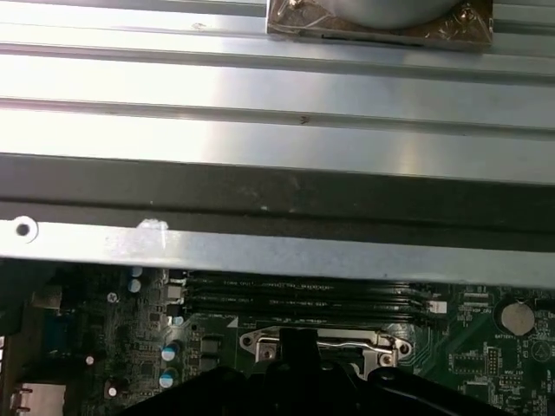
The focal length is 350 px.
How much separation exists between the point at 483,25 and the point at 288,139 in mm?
159

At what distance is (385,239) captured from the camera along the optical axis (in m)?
0.06

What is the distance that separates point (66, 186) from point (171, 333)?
0.17 metres

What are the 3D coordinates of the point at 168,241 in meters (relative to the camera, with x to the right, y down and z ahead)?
(-0.019, 0.005, 0.061)

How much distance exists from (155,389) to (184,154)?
149mm

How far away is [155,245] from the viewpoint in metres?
0.06

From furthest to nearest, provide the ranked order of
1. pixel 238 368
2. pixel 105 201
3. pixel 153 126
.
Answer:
1. pixel 153 126
2. pixel 238 368
3. pixel 105 201

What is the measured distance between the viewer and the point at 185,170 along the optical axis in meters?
0.06

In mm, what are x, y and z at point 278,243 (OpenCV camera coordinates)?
(1, 6, 61)

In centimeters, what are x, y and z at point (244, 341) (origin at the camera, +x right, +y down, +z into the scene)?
(-1.8, 7.7, 20.3)

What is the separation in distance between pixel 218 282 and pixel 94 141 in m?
0.13

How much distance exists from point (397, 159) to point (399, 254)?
0.641 feet

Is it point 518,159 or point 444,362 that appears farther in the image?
point 518,159

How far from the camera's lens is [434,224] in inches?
2.43

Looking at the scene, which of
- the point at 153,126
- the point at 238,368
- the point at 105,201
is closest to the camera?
the point at 105,201

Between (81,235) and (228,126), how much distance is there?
19.2cm

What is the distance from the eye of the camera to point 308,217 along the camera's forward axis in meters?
0.06

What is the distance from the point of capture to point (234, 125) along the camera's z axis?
0.24 meters

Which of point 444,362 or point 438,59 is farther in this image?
point 438,59

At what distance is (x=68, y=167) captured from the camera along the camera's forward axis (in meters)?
0.06

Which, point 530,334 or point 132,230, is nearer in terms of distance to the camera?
point 132,230

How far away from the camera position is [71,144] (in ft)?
0.77

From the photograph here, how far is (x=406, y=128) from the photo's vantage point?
24.5 cm
